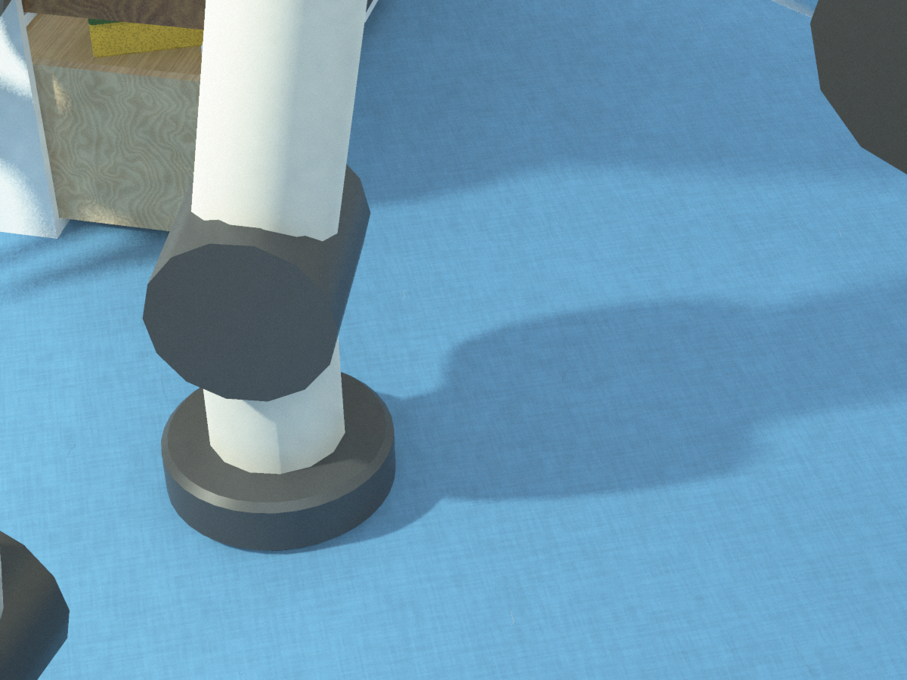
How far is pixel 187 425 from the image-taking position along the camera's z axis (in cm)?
106.7

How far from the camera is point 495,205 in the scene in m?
1.303

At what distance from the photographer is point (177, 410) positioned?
1078 mm

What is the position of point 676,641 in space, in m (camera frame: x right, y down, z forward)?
(0.114, 0.154, 0.977)

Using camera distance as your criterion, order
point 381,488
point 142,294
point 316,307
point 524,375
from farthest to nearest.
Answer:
point 142,294
point 524,375
point 381,488
point 316,307

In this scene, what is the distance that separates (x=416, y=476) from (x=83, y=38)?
0.571 meters

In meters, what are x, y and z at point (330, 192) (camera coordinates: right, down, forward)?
(-0.060, -0.073, 0.942)

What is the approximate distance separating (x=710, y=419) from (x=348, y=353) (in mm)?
225

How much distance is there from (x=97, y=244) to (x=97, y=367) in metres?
0.135

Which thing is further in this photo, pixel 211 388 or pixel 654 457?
pixel 654 457

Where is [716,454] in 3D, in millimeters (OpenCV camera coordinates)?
(150, 65, 1092)

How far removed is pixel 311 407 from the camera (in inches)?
40.00

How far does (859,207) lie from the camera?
1292mm

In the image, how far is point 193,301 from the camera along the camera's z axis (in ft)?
3.109

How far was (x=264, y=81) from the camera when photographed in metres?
0.885

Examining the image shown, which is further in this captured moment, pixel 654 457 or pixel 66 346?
pixel 66 346

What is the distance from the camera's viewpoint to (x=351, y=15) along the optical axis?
2.889ft

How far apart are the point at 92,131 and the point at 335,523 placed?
35.5 cm

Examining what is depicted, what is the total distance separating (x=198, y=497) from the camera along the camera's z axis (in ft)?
3.363

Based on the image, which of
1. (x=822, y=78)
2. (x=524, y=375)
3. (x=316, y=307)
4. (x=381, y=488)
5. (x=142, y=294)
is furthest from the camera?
(x=142, y=294)

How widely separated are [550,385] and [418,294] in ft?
0.410

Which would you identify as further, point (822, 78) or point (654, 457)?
point (654, 457)

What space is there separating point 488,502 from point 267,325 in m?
0.186
